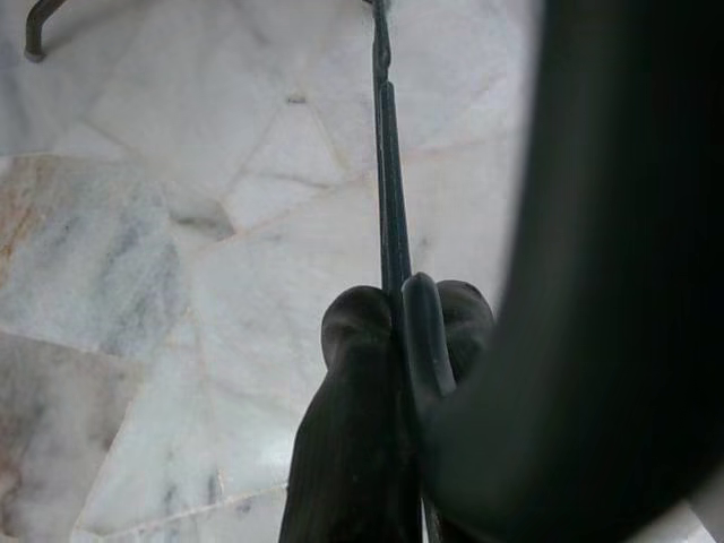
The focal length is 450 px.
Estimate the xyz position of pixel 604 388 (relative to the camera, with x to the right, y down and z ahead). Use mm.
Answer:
(37, 18, 70)

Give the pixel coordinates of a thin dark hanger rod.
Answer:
(387, 170)

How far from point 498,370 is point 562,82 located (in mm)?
56

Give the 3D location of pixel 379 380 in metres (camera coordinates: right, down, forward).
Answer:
(0.003, 0.018, 0.078)

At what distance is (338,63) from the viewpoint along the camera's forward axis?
2.108 ft

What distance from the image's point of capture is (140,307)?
0.697 metres

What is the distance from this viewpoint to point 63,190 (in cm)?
73.2

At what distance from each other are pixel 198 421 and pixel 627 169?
2.257ft

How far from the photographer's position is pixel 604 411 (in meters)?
0.070

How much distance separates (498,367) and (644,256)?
1.14 inches

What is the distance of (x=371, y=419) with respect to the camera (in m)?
0.072

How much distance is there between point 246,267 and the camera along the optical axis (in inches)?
25.96

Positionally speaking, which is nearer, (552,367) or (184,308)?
(552,367)

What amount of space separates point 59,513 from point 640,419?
84.8 cm

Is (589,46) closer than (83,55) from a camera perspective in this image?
Yes

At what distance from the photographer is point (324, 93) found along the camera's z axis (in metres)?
0.637

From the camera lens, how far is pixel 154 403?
0.674 meters

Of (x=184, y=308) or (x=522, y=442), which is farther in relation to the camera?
(x=184, y=308)
